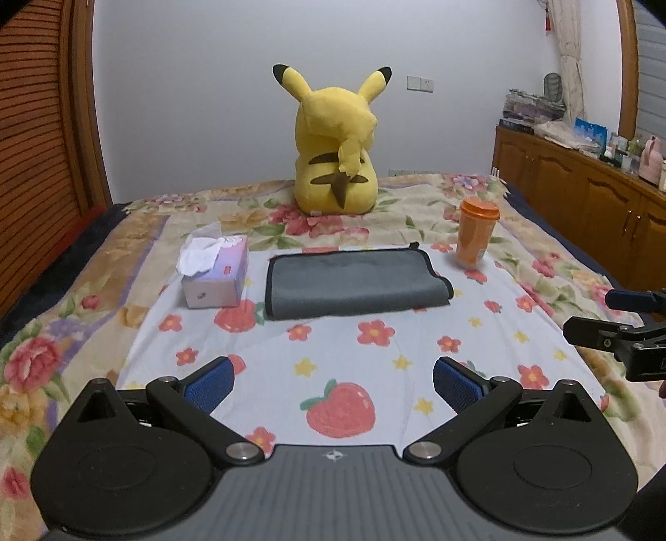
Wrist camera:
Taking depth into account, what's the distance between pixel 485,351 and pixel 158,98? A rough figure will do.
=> ~76 in
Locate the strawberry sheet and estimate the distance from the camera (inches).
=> 354,358, 16 in
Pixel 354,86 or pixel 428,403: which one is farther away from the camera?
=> Pixel 354,86 is deeper.
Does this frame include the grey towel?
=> Yes.
